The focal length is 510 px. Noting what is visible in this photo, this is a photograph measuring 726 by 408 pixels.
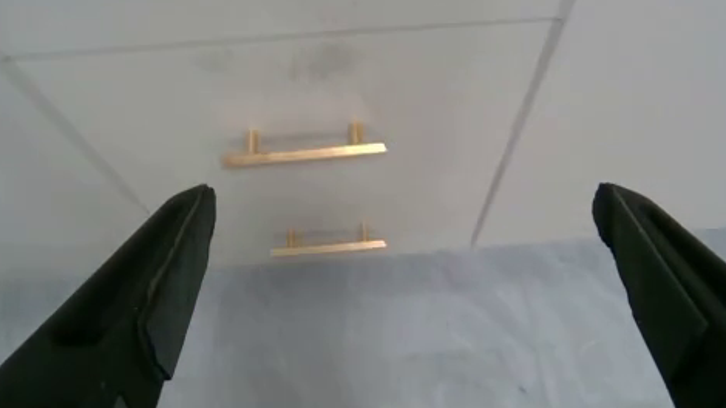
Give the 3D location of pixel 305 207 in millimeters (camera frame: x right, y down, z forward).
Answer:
(-72, 5, 621)

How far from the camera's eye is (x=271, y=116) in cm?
45.9

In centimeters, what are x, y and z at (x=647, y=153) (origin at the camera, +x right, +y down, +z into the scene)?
(33.8, -6.0, 59.4)

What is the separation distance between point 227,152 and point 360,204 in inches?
7.62

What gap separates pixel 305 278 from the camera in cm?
88.0

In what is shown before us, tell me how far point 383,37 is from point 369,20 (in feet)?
0.070

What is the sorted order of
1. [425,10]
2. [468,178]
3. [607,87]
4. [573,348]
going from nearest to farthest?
1. [425,10]
2. [607,87]
3. [468,178]
4. [573,348]

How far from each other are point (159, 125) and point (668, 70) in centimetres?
46.7

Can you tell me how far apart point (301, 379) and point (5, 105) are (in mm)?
585

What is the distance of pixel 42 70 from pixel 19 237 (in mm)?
340

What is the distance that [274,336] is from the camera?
2.791ft

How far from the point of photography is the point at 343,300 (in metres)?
0.862

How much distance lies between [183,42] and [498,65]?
0.256 meters

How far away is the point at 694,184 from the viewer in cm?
67.6

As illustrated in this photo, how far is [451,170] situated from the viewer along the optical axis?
58.2cm

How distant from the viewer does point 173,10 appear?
0.347 metres

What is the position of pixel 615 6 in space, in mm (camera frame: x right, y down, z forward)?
(196, -153, 389)

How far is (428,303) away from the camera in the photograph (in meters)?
0.852

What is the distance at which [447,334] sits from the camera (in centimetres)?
83.4

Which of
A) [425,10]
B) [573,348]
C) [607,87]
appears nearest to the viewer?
[425,10]

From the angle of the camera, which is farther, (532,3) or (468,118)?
(468,118)

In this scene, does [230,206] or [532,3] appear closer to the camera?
[532,3]

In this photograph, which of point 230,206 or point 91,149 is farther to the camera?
point 230,206
